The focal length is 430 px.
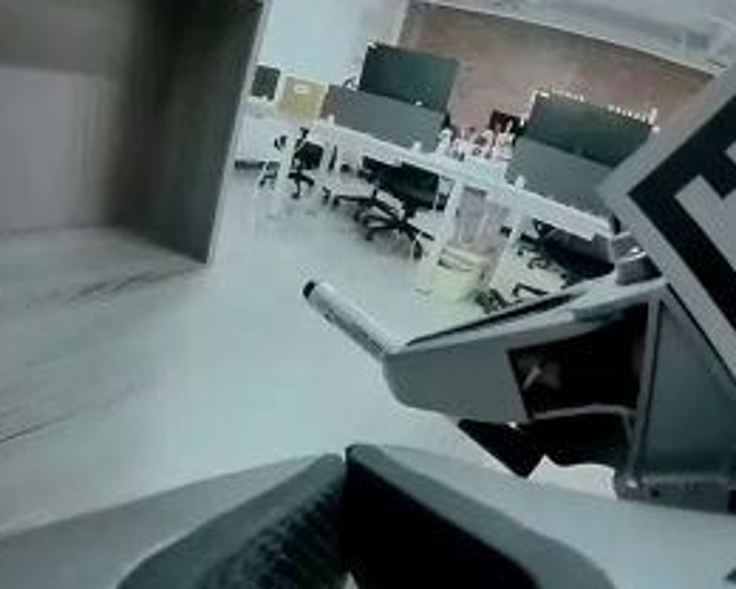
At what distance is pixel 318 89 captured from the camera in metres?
2.435

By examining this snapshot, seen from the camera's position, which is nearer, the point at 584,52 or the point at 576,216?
the point at 576,216

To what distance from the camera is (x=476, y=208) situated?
8.047ft

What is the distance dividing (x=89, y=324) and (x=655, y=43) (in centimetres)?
525.0

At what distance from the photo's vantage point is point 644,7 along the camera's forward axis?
3.280m

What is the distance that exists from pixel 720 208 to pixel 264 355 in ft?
0.969

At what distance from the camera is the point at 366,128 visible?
240.5 cm

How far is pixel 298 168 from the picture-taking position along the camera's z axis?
354.0 centimetres

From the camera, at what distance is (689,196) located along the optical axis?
91mm

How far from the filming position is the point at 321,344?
1.192 ft

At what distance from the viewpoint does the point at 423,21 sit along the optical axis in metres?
4.440

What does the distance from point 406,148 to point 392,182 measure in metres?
0.654

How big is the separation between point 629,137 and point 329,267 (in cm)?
172.5

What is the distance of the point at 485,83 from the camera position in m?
4.360

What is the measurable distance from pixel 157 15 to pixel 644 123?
86.01 inches

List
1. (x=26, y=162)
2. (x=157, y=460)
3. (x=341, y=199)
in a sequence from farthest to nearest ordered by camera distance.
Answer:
(x=341, y=199) → (x=26, y=162) → (x=157, y=460)

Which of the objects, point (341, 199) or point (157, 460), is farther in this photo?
point (341, 199)

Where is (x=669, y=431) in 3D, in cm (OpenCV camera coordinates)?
(8.0, 3.8, 10.2)

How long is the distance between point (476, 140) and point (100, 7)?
7.473ft

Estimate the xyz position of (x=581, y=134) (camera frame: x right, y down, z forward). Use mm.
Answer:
(1090, -776, 1944)

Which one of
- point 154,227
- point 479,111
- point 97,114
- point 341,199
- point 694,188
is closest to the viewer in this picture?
point 694,188

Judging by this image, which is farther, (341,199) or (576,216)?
(341,199)

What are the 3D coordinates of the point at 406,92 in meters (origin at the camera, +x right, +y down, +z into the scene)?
(0.237, -1.182, 2.323)
